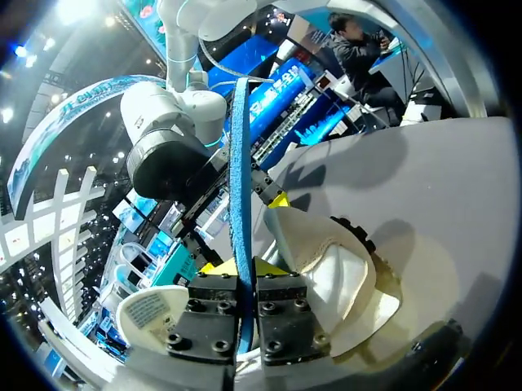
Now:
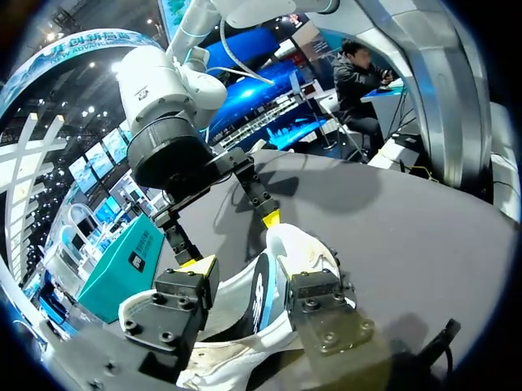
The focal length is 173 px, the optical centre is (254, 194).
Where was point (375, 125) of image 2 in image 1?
[392, 93]
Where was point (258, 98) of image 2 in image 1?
[277, 103]
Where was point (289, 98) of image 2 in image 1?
[308, 96]
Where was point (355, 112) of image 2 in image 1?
[370, 88]
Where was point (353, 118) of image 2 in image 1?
[370, 94]
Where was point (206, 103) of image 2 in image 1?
[204, 116]
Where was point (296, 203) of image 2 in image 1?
[326, 190]
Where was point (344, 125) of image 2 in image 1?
[365, 105]
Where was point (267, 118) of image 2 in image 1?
[291, 121]
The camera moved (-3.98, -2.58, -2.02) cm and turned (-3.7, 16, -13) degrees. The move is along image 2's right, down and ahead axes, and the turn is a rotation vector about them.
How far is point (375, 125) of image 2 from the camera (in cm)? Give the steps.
Same point in image 1: (392, 93)
Lens distortion: too large to triangulate
Estimated depth ≈ 93.5 cm
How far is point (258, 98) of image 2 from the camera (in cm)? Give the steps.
Same point in image 1: (277, 103)
Lens distortion: too large to triangulate
Estimated depth ≈ 204.0 cm
